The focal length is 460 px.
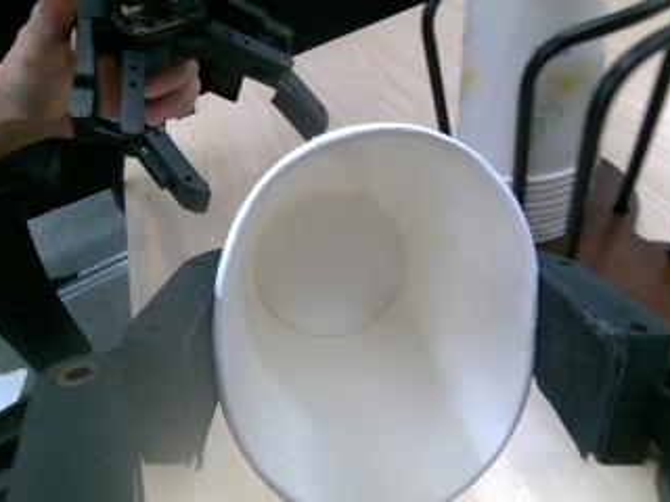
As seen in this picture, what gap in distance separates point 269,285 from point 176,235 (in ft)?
0.726

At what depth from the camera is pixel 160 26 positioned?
222mm

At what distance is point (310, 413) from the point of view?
0.320 ft

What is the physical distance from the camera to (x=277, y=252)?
0.137 meters

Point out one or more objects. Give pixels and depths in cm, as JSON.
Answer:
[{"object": "cup", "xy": [375, 314], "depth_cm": 14.9}]

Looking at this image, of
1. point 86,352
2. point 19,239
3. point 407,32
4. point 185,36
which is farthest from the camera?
point 86,352

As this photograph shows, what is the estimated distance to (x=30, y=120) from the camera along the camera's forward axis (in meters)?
0.301

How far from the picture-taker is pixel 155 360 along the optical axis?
65mm

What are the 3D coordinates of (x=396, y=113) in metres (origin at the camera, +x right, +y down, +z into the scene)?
(0.051, -0.113, 0.375)

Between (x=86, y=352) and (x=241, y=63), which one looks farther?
(x=86, y=352)

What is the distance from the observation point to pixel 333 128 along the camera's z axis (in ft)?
1.266

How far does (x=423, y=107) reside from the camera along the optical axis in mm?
371

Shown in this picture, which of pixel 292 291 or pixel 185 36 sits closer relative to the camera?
pixel 292 291

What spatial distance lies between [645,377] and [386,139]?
0.057 m

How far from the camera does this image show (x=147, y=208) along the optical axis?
1.223 ft

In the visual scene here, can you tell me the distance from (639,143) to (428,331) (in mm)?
163

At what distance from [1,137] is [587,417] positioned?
0.382 metres

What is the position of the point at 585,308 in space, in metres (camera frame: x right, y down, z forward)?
(0.041, 0.009, 0.074)
